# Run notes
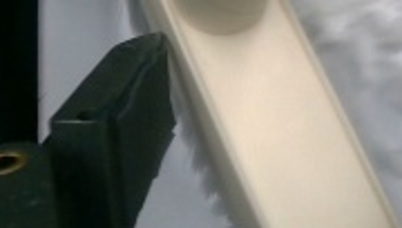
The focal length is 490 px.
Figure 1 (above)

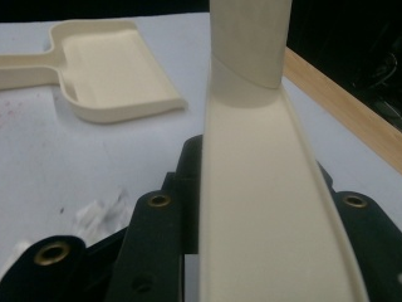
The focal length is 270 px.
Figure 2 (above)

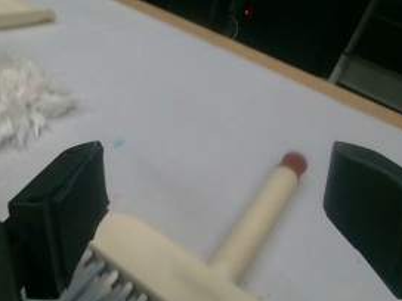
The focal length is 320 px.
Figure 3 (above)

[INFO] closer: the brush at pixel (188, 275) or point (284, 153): the brush at pixel (188, 275)
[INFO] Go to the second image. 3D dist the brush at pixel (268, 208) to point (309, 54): 144.5 cm
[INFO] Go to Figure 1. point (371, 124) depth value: 20.7 cm
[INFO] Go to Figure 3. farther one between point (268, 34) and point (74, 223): point (268, 34)
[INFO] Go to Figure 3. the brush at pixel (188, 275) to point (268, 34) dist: 187.6 cm
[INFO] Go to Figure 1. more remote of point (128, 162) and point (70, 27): point (70, 27)
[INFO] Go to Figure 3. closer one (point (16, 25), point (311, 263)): point (311, 263)
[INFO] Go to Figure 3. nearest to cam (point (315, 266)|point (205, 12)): point (315, 266)
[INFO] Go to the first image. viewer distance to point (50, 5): 27.4 cm
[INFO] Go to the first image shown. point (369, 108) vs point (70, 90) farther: point (70, 90)
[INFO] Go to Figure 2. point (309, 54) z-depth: 132.3 cm
